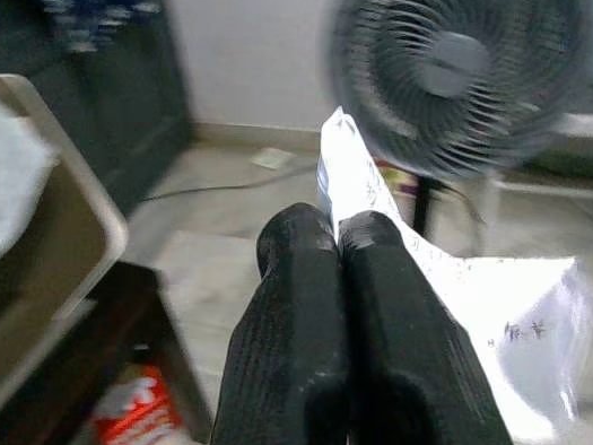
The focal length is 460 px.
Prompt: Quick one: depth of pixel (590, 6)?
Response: About 15.1 in from the camera.

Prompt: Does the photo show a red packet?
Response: Yes

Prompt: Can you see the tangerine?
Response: No

